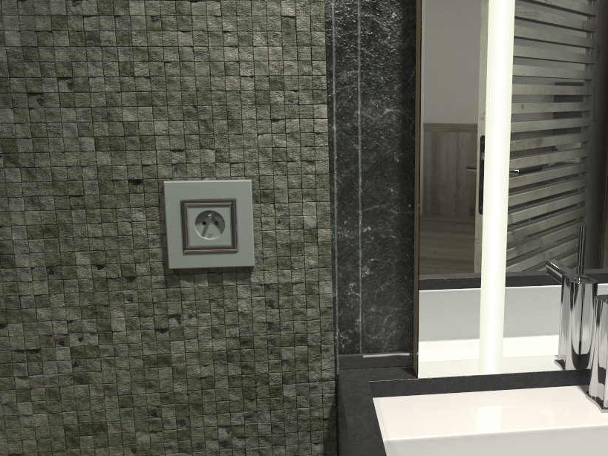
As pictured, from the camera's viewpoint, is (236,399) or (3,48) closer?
(3,48)

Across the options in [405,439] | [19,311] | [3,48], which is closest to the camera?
[405,439]

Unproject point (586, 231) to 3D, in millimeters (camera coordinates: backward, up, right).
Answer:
(-938, -6, 426)

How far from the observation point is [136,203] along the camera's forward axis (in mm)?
968

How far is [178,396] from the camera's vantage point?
1031mm

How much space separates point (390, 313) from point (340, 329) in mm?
82

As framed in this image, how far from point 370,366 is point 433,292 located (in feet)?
0.55

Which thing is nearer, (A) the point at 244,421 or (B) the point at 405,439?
(B) the point at 405,439

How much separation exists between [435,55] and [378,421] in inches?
19.9

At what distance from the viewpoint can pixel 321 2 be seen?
0.91 metres

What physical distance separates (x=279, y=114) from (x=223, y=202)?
0.15 meters

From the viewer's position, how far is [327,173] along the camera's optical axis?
0.96 metres

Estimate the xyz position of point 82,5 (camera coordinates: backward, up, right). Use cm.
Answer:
(-91, 30, -30)

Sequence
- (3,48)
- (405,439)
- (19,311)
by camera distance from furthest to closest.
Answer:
1. (19,311)
2. (3,48)
3. (405,439)

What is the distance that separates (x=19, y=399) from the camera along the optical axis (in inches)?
40.4

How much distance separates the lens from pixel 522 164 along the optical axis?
0.92 m

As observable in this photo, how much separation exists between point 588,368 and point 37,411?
84 cm

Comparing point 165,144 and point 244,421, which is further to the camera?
point 244,421

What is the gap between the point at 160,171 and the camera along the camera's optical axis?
3.16 ft

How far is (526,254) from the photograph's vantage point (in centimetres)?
94

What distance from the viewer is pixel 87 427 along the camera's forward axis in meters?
1.04

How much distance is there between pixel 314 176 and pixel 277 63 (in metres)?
0.17

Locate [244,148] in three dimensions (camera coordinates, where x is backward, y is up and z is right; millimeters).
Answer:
(-957, 116, -84)
